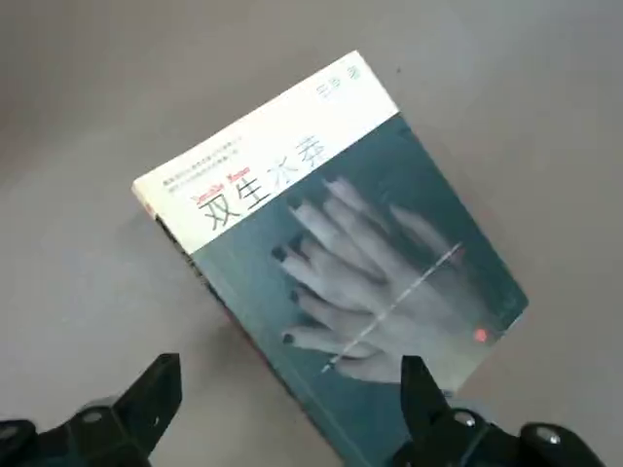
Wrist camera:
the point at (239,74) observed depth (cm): 25
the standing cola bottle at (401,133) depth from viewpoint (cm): standing cola bottle not found
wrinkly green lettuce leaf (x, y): not in the image
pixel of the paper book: (350,243)
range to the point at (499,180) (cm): 28
